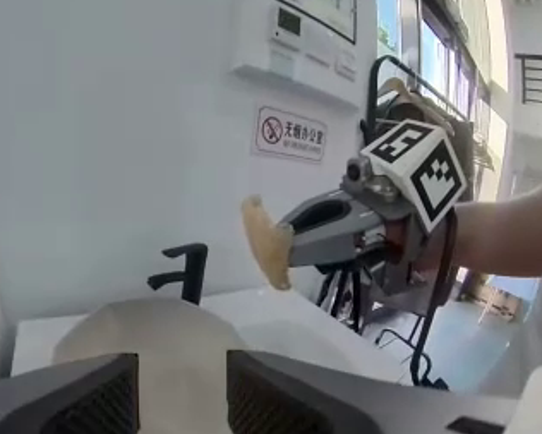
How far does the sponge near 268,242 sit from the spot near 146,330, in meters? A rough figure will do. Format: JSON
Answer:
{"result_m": 0.33}
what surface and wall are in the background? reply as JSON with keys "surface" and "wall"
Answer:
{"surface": "white countertop", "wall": "plain white"}
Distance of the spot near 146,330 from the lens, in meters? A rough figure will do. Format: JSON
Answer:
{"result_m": 0.41}
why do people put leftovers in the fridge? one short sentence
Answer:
The cold slows the growth of bacteria, so the food stays safe longer.
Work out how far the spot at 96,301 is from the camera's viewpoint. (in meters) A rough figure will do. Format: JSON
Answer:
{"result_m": 0.45}
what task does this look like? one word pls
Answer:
Cleaning
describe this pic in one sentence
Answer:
A pale round object sits between dark gripper jaws while a second gripper with a black-and-white marker cube, held by a person's arm, grips a tan piece near a black faucet-like fixture.
